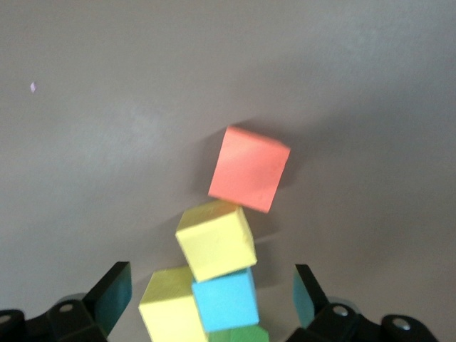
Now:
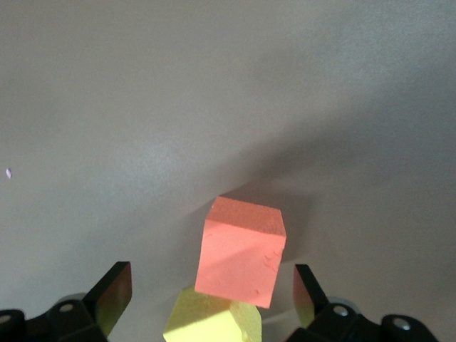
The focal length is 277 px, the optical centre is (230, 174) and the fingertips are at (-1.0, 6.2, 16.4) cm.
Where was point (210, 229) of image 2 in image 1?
[229, 138]
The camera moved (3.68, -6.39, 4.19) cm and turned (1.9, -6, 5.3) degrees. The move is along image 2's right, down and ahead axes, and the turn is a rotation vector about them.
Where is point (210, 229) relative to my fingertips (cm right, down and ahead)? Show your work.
Same point in image 1: (229, 138)
Lens distortion: small
With the camera's turn undone = (229, 138) rotated by (-1.9, 6, -5.3) degrees = (255, 146)
Disparity in y = 146 - 229 = -83 px
Pixels from centre = 146 - 174 = -28 px
Depth = (focal length * move down - pixels from centre * move ahead) / disparity = (277 * (-6.39) - (-28) * 4.19) / (-83) = (-1770.03 - (-117.32)) / (-83) = -1652.71 / (-83) = 19.9 cm
Right of the camera = (x - centre x) * depth / focal length = (210 - 230) * 19.9 / 277 = -1.4 cm
Down from the camera = (y - centre y) * depth / focal length = (229 - 174) * 19.9 / 277 = 4.0 cm
From the fingertips = (right, down, depth) - fingertips = (-1.4, 4.0, 19.9) - (-1.0, 6.2, 16.4) = (-0.4, -2.2, 3.5) cm
Would the fingertips close on that exact spot? no
